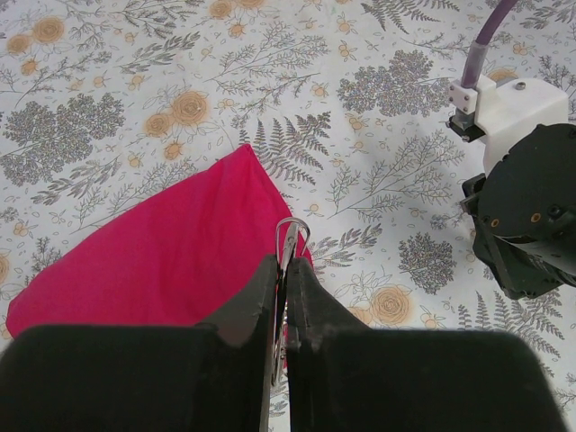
how far past point (252, 411) is point (475, 101), depth-wise
Answer in centimeters.
Answer:
16.3cm
Give me the depth of point (46, 112). Answer in centimeters.
Answer:
41.2cm
Point (207, 215) and point (81, 55): which of them is farther from the lens?
Answer:
point (81, 55)
At what distance from the camera does point (167, 292) appear, in centimeters?
Answer:
34.2cm
Please report the distance between the lens and point (181, 190). Answer in centimeters.
Answer:
37.1cm
How far off is point (475, 101) from point (207, 215), in centimeters?
Answer:
25.4cm
